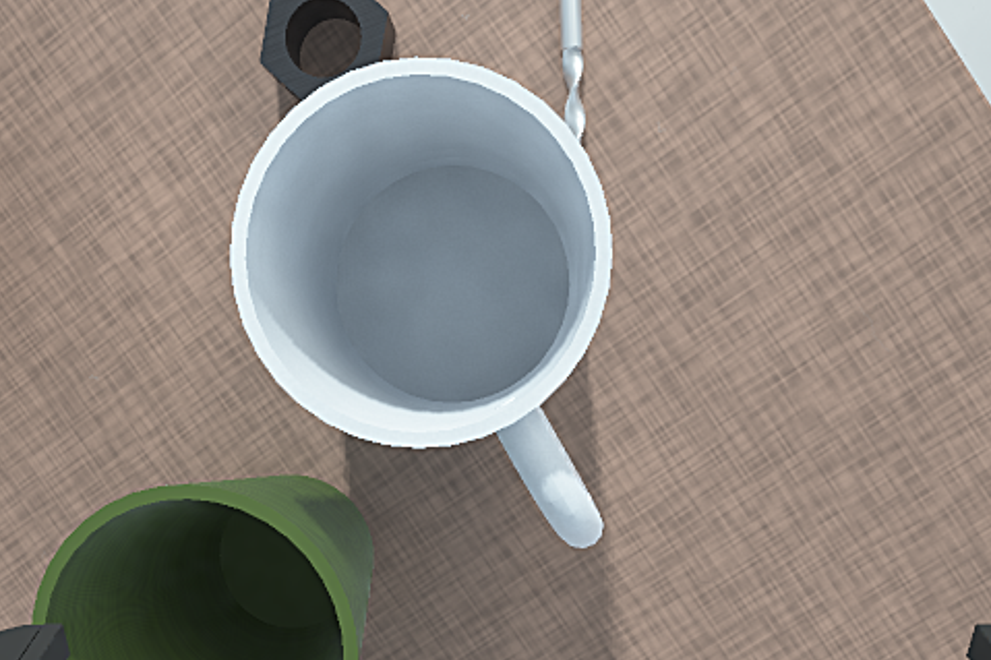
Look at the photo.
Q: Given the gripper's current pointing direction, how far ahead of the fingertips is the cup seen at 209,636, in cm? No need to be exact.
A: 12 centimetres
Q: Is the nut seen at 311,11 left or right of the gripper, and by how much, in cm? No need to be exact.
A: Left by 5 centimetres
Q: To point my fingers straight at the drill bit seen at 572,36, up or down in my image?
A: Up
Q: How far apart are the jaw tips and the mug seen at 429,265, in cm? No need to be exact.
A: 17 centimetres
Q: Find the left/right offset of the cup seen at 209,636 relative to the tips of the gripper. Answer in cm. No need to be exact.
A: Left by 7 centimetres
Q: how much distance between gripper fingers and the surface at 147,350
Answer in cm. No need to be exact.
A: 20 centimetres
